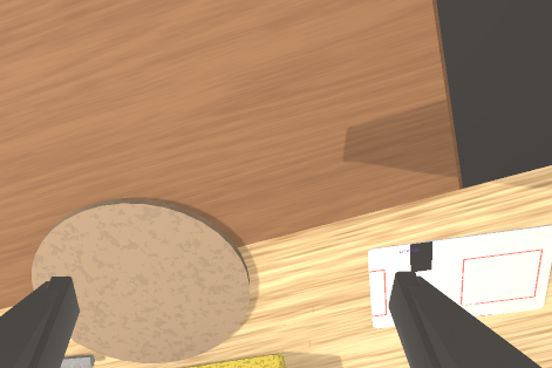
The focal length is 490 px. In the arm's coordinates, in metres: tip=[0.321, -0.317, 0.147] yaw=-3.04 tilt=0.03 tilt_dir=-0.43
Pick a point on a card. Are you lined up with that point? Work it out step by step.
Card: pixel (469, 271)
Spot straight below the gripper: (239, 160)
Error right in the picture ≈ 0.110 m
Error up in the picture ≈ -0.061 m
Picture right, in the arm's axes = (cos(yaw), sin(yaw)) = (cos(-3.04), sin(-3.04)) = (-0.995, -0.101)
Picture up, in the arm's axes = (-sin(yaw), cos(yaw)) = (0.101, -0.995)
Move = error right × picture right + error up × picture up = 0.110 × (-0.995, -0.101) + (-0.061) × (0.101, -0.995) = (-0.116, 0.050) m
Target = tip + move = (0.321, -0.317) + (-0.116, 0.050) = (0.205, -0.267) m
Length of the move = √((-0.116)² + 0.050²) = 0.126 m
Lined up (within 0.02 m)? 0.126 ≥ 0.02, so no
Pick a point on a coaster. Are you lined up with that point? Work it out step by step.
Coaster: pixel (147, 279)
Spot straight below the gripper: (239, 160)
Error right in the picture ≈ -0.045 m
Error up in the picture ≈ -0.064 m
Picture right, in the arm's axes = (cos(yaw), sin(yaw)) = (cos(-3.04), sin(-3.04)) = (-0.995, -0.101)
Picture up, in the arm's axes = (-sin(yaw), cos(yaw)) = (0.101, -0.995)
Move = error right × picture right + error up × picture up = -0.045 × (-0.995, -0.101) + (-0.064) × (0.101, -0.995) = (0.038, 0.068) m
Target = tip + move = (0.321, -0.317) + (0.038, 0.068) = (0.359, -0.249) m
Length of the move = √(0.038² + 0.068²) = 0.078 m
Lined up (within 0.02 m)? 0.078 ≥ 0.02, so no
